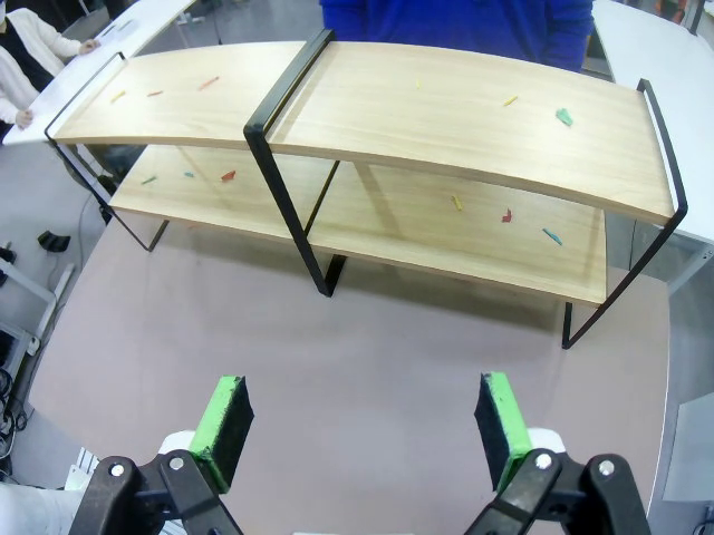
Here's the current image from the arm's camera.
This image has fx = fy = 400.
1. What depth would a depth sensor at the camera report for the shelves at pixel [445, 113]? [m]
0.364 meters
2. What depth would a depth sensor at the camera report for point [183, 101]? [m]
0.440 meters
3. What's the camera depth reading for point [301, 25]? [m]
2.526 meters
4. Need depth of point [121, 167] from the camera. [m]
1.813 meters
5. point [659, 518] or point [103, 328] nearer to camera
point [103, 328]
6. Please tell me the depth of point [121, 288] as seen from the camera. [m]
0.741 meters
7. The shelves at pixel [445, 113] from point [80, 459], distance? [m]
1.016 meters
